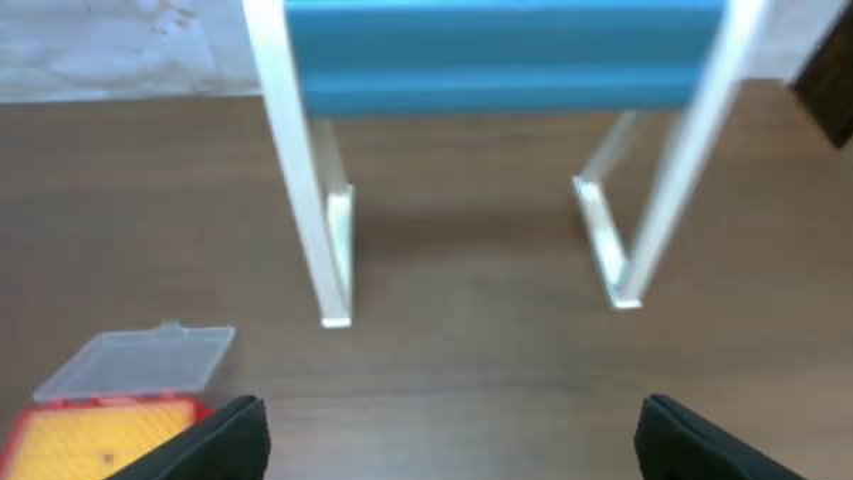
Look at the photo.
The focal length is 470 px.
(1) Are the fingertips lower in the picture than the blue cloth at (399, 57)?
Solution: Yes.
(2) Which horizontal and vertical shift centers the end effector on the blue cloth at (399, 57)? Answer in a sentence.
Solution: Slide 35 mm to the left and 48 mm up.
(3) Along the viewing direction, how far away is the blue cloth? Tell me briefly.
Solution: Approximately 277 mm.
